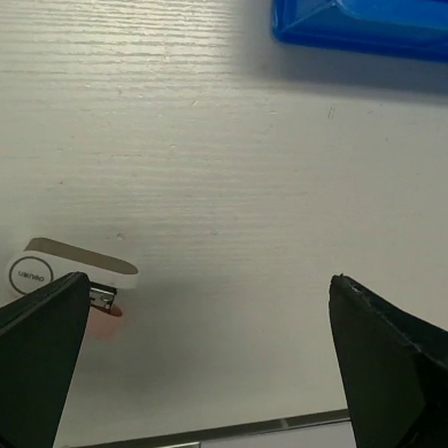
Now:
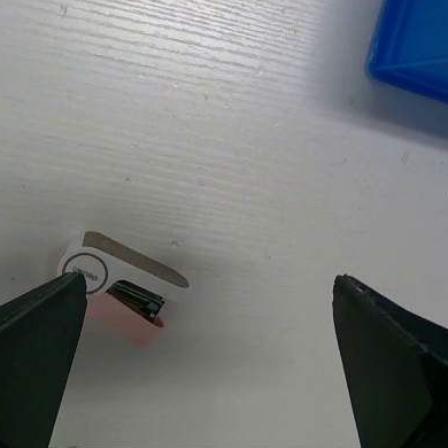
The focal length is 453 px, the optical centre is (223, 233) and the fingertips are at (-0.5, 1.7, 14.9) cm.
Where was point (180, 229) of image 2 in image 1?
[123, 221]
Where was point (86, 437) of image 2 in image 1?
[75, 434]
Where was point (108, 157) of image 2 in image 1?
[38, 165]
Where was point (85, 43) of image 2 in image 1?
out of view
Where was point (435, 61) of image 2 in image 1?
[315, 11]
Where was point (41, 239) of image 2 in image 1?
out of view
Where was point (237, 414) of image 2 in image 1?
[218, 396]
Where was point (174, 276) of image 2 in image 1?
[122, 265]
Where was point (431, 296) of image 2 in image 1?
[390, 245]
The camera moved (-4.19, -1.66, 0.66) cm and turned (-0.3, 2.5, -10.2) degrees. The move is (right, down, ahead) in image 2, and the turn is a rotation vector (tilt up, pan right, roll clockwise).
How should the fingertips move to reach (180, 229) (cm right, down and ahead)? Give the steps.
Match in image 1: (123, 221)
Lens distortion: small
Without the rotation = (123, 221) rotated by (0.3, -2.5, 10.2) degrees = (106, 199)
Shift in x = 106 - 180 = -74 px
Pixels from centre = 106 - 223 = -117 px
Depth = (focal length * move right - pixels from centre * move ahead) / shift = (453 * (-4.19) - (-117) * 0.66) / (-74) = (-1898.07 - (-77.22)) / (-74) = -1820.85 / (-74) = 24.6 cm
Right of the camera = (x - centre x) * depth / focal length = (180 - 223) * 24.6 / 453 = -2.3 cm
Down from the camera = (y - centre y) * depth / focal length = (229 - 233) * 24.6 / 453 = -0.2 cm
From the fingertips = (right, down, depth) - fingertips = (-2.3, -0.2, 24.6) - (-0.5, 1.7, 14.9) = (-1.8, -1.9, 9.7) cm
If I closed now, would that point be between the fingertips? no
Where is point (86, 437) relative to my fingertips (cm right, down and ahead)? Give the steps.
Match in image 1: (75, 434)
Lens distortion: small
Without the rotation = (75, 434) rotated by (0.3, -2.5, 10.2) degrees = (19, 403)
Shift in x = 19 - 86 = -67 px
Pixels from centre = 19 - 223 = -204 px
Depth = (focal length * move right - pixels from centre * move ahead) / shift = (453 * (-4.19) - (-204) * 0.66) / (-67) = (-1898.07 - (-134.64)) / (-67) = -1763.43 / (-67) = 26.3 cm
Right of the camera ~ -8.0 cm
Down from the camera ~ 12.0 cm
From the fingertips = (right, down, depth) - fingertips = (-8.0, 12.0, 26.3) - (-0.5, 1.7, 14.9) = (-7.5, 10.3, 11.4) cm
If I closed now, would that point be between the fingertips? no
